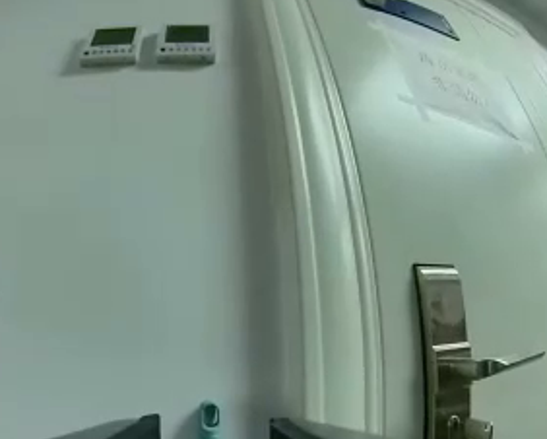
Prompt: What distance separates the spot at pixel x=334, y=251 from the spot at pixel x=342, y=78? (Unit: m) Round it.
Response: Looks like 0.31 m.

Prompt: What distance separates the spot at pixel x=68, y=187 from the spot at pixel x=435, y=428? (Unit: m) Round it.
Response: Looks like 0.52 m.

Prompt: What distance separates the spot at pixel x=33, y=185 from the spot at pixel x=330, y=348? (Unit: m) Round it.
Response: Looks like 0.37 m.

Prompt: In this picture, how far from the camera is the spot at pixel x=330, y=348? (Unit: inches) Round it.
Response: The depth is 11 in.

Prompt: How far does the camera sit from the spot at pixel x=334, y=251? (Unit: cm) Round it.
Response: The spot at pixel x=334, y=251 sits about 33 cm away.

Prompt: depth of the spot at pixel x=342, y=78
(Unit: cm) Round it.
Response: The camera is 48 cm from the spot at pixel x=342, y=78.

